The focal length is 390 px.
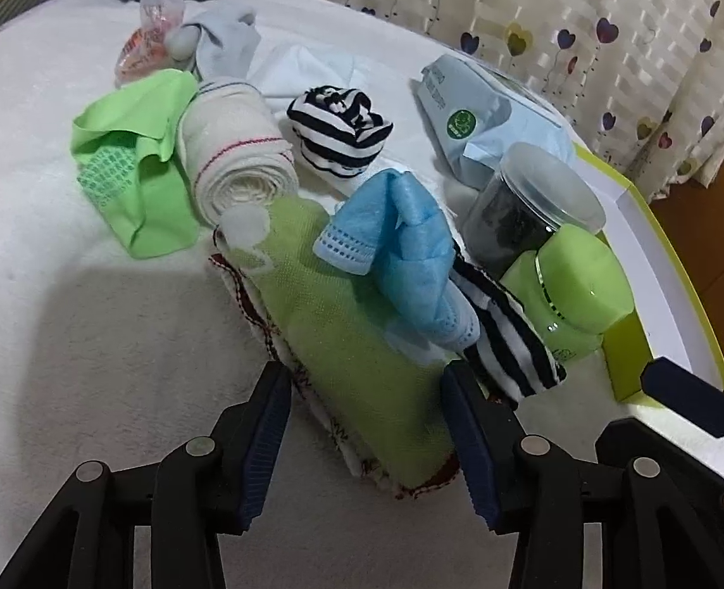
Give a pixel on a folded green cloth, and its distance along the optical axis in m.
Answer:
[359, 346], 0.108 m

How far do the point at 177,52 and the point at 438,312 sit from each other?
210 mm

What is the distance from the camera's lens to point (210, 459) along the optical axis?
0.074 metres

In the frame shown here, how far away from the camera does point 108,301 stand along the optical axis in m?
0.122

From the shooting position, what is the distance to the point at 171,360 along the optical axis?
121 mm

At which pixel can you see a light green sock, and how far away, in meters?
(138, 163), 0.130 meters

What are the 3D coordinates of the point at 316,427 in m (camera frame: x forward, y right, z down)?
(0.127, -0.016, 0.046)

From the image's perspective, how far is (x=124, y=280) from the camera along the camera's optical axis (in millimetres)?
129

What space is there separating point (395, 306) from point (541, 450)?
0.055 m

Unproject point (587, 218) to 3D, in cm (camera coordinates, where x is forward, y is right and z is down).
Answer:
(17.9, 12.0, -3.8)

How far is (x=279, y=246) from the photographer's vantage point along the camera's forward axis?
11.0cm

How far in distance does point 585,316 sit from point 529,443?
0.294 feet

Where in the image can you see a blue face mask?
[404,239]

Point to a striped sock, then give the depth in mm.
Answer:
(511,340), 125 mm

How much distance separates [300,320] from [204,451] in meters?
0.046

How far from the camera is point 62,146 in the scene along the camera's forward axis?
14.8 centimetres

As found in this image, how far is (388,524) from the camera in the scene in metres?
0.115

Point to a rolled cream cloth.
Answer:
(236, 150)

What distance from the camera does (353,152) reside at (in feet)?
0.530

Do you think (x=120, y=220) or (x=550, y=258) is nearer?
(x=120, y=220)

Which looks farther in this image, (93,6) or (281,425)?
(93,6)

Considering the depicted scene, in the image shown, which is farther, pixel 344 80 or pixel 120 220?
pixel 344 80
